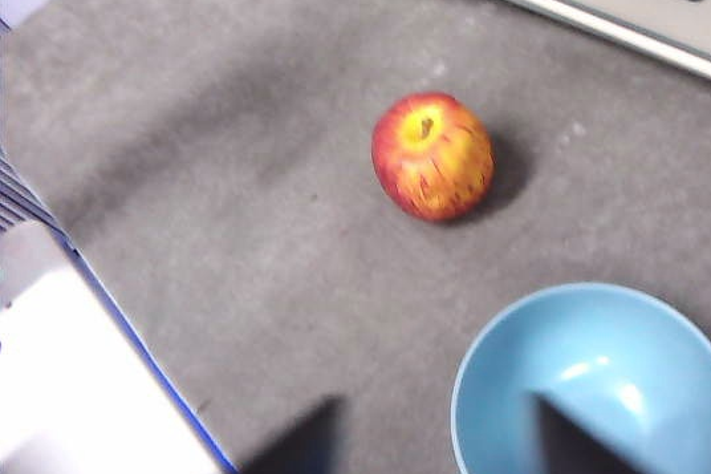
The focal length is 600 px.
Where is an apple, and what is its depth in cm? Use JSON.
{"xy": [433, 156], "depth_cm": 34.3}
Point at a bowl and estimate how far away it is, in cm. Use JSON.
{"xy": [596, 416], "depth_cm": 30.7}
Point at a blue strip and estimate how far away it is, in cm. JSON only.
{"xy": [159, 376], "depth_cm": 39.3}
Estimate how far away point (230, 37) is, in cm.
54.7
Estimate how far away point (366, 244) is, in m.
0.398
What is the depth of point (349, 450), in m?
0.335
